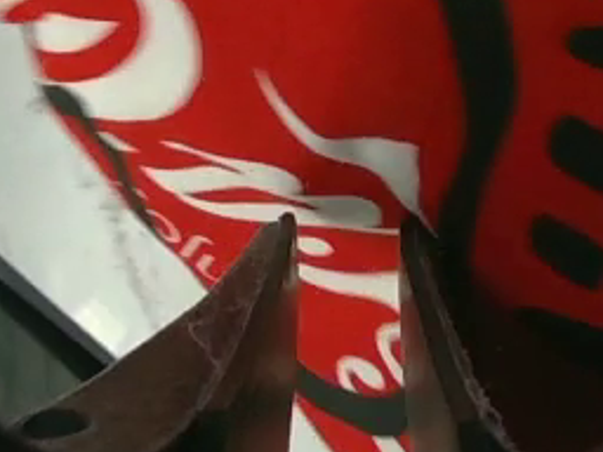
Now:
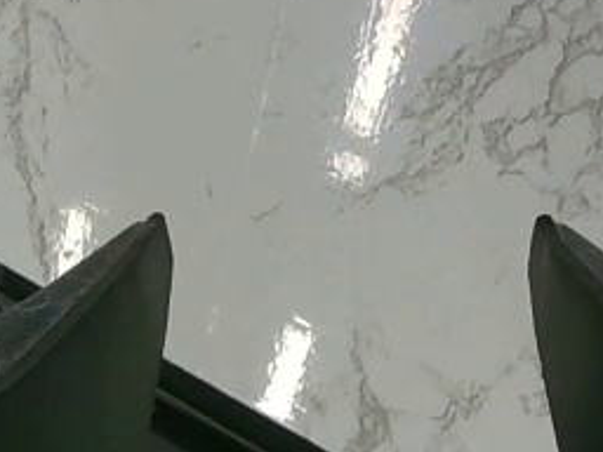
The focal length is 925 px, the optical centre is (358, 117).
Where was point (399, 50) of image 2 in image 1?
hidden
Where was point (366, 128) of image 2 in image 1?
hidden
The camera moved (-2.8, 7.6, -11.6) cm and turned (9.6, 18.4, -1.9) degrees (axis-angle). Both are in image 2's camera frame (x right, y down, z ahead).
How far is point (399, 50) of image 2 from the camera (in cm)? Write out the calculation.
In image 1: hidden, so can't triangulate
Estimated depth ≈ 27.8 cm
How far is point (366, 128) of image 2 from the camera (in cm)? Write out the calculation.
In image 1: hidden, so can't triangulate
Estimated depth ≈ 29.0 cm
